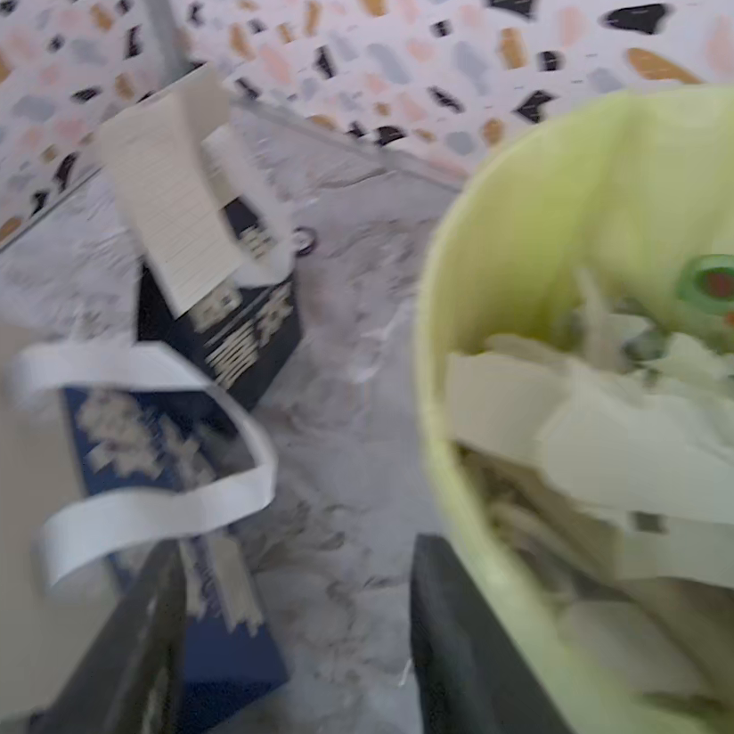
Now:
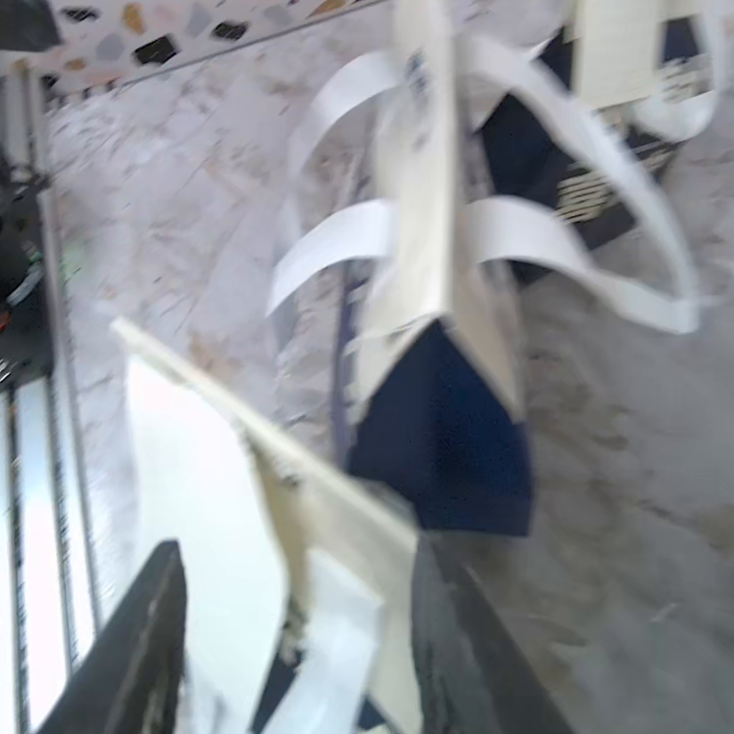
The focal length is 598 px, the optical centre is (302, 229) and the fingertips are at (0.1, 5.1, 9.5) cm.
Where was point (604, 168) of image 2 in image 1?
[189, 384]
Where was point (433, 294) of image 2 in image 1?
out of view
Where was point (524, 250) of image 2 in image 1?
[83, 556]
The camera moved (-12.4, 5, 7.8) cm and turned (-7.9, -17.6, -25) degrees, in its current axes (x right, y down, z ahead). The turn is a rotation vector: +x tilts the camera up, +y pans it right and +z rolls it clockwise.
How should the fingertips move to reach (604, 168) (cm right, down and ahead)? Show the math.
Match in image 1: (189, 384)
Lens distortion: small
Without the rotation = (189, 384) rotated by (7.9, 17.6, 25) degrees = (334, 278)
Parallax in x = 334 - 604 = -270 px
Pixels from centre = 334 - 302 = 32 px
Depth = (focal length * move right - pixels from centre * move ahead) / parallax = (598 * (-12.4) - 32 * 7.8) / (-270) = (-7415.2 - 249.6) / (-270) = -7664.8 / (-270) = 28.4 cm
Right of the camera ≈ 14.4 cm
Down from the camera ≈ -2.7 cm
From the fingertips = (right, down, depth) - fingertips = (14.4, -2.7, 28.4) - (0.1, 5.1, 9.5) = (14.3, -7.8, 18.9) cm
Between the fingers? no
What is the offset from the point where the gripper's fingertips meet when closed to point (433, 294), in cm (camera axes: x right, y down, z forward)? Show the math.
Match in image 1: out of view, so can't triangulate
Estimated depth ≈ 16.4 cm
Right of the camera = (x - centre x) * depth / focal length = (433 - 302) * 16.4 / 598 = 3.6 cm
Down from the camera = (y - centre y) * depth / focal length = (294 - 229) * 16.4 / 598 = 1.8 cm
From the fingertips = (right, down, depth) - fingertips = (3.6, 1.8, 16.4) - (0.1, 5.1, 9.5) = (3.5, -3.3, 6.9) cm
Between the fingers? no
